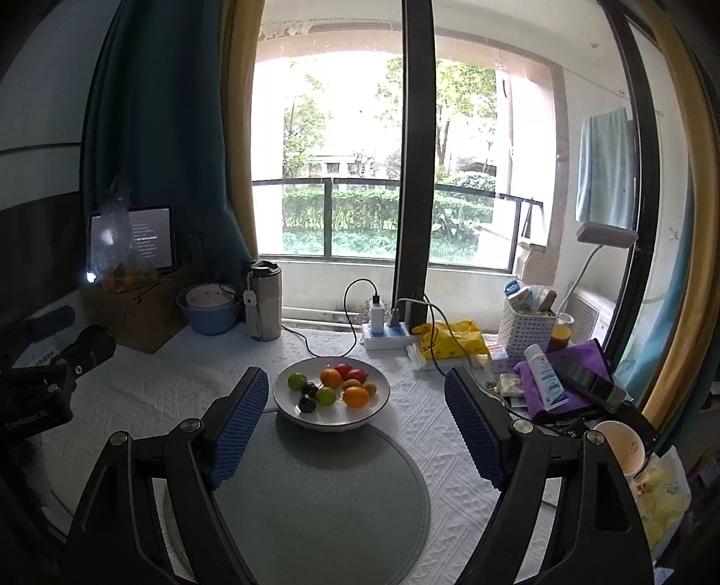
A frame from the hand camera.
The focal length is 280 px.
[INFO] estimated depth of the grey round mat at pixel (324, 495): 253 millimetres
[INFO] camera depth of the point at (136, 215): 505 millimetres
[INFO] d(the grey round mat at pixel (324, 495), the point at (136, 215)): 707 millimetres
